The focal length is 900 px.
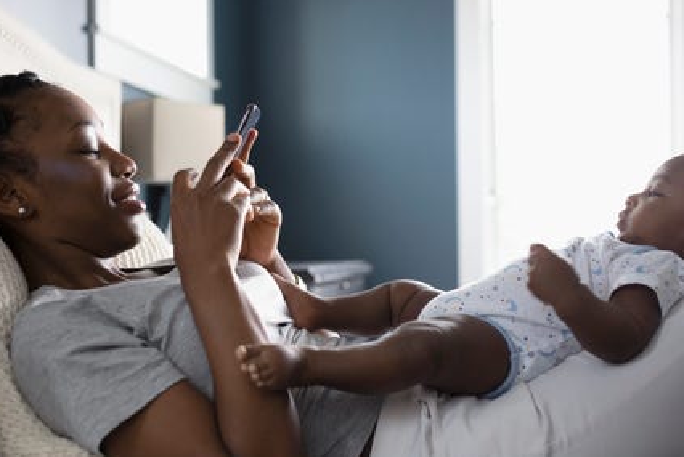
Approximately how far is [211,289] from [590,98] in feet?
11.7

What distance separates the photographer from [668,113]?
425 centimetres

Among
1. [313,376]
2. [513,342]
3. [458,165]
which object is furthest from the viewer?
[458,165]

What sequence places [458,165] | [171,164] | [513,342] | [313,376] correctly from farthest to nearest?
1. [458,165]
2. [171,164]
3. [513,342]
4. [313,376]

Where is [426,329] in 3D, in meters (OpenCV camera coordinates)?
(0.10, 0.12, 1.10)

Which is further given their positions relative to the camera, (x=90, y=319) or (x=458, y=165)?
(x=458, y=165)

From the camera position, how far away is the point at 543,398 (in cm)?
106

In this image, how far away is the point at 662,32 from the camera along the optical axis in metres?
4.28

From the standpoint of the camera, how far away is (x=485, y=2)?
4392 millimetres

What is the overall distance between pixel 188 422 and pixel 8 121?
0.54 m

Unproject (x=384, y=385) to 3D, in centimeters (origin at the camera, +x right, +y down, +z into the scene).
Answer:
(5, 18, 103)

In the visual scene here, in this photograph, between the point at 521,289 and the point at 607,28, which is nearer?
the point at 521,289

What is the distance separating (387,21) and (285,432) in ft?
11.7

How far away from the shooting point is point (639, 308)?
1098mm

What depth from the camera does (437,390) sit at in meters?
1.13

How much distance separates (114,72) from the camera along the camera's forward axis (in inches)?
120

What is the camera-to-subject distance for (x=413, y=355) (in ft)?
3.45

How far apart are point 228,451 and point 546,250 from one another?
0.49 metres

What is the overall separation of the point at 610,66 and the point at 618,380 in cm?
351

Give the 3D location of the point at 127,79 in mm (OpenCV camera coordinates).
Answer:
(-741, -516, 3122)

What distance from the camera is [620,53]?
169 inches

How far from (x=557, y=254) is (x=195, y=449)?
0.59 m
